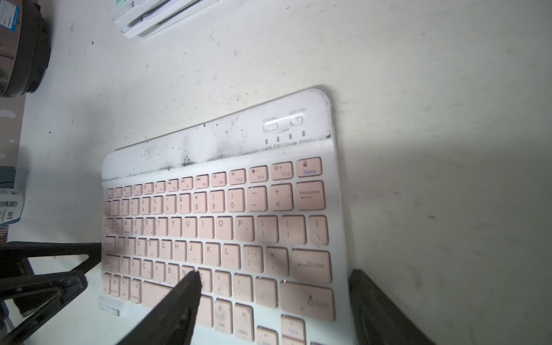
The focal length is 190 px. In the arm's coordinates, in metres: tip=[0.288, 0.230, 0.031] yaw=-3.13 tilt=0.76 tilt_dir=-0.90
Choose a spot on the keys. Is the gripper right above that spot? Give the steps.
Keys: pixel (205, 312)
Where the gripper would land: (289, 270)
Offset right in the image: about -0.059 m
Offset up in the image: about -0.034 m
Image right, in the arm's axes = (cos(yaw), sin(yaw)) = (cos(-3.13), sin(-3.13)) = (-1.000, -0.012)
Image up, in the arm's axes = (-sin(yaw), cos(yaw)) = (0.012, -1.000)
Move = offset right * image right + offset up * image up = -0.059 * (-1.000, -0.012) + (-0.034) * (0.012, -1.000) = (0.059, 0.035) m
Target = tip + move = (0.288, 0.230) + (0.059, 0.035) = (0.347, 0.265) m
Length of the move = sqrt(0.059^2 + 0.035^2) = 0.069 m
Lined up (within 0.02 m)? 0.069 >= 0.02, so no
